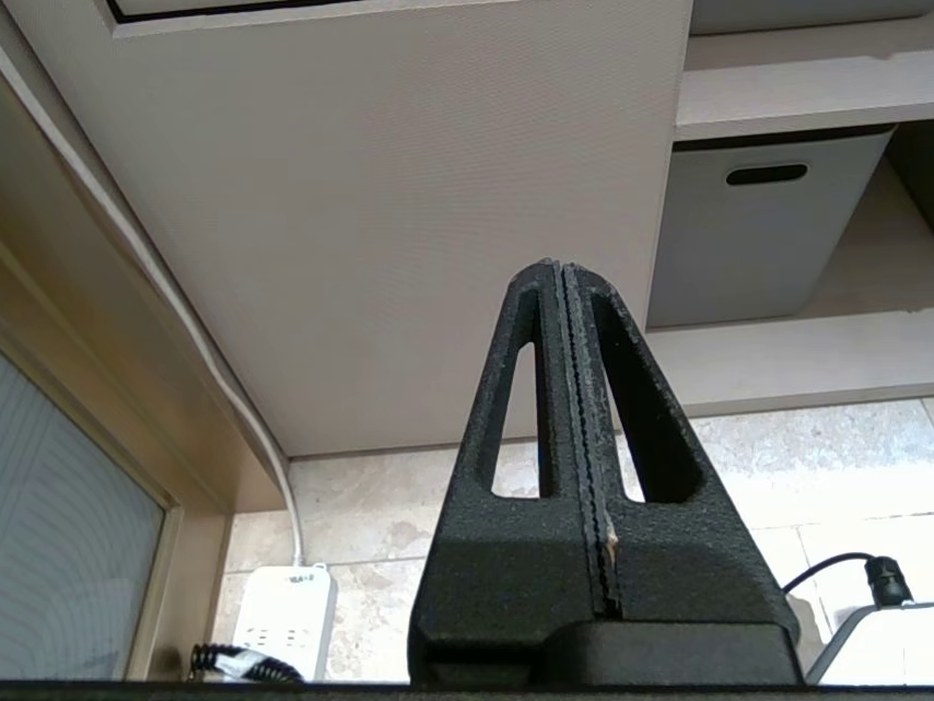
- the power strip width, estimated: 9.4 cm.
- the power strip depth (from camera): 70.9 cm.
